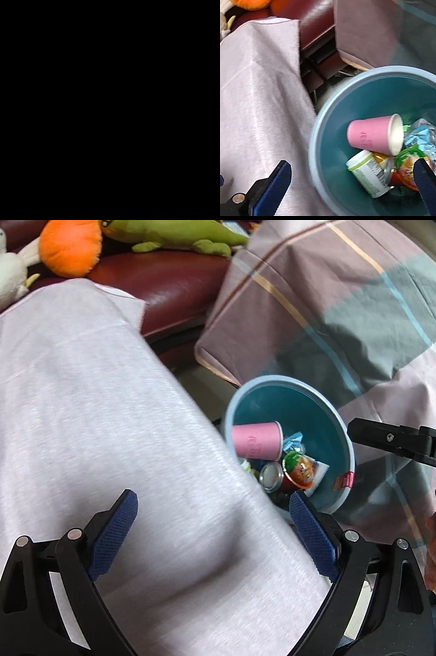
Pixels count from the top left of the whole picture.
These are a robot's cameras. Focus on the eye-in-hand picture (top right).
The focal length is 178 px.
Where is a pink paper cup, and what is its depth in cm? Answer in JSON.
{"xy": [373, 134], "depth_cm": 28.7}
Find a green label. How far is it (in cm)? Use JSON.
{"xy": [367, 173], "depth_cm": 30.4}
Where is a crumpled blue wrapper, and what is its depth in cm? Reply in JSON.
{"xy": [424, 135], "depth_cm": 27.3}
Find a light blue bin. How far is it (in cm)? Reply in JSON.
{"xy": [384, 95], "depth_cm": 29.6}
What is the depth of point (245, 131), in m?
0.233
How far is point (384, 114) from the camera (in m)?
0.335
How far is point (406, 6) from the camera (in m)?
0.193
